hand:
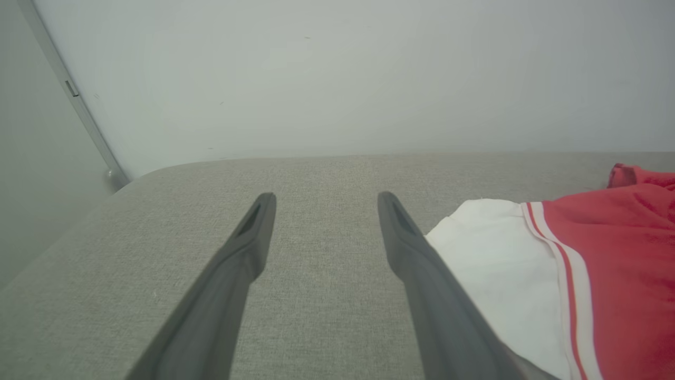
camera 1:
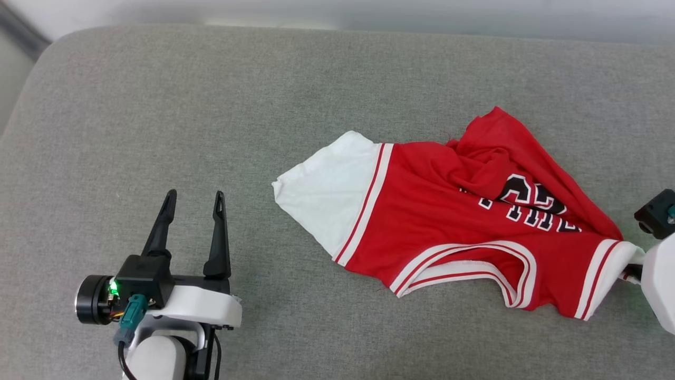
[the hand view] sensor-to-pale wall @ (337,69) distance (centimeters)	53.1
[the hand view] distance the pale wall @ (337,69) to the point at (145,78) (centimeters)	42.4
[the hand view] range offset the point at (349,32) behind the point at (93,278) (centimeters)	26.4
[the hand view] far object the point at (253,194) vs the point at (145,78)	point at (145,78)
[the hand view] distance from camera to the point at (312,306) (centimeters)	19.4
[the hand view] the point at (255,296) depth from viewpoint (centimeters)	20.5
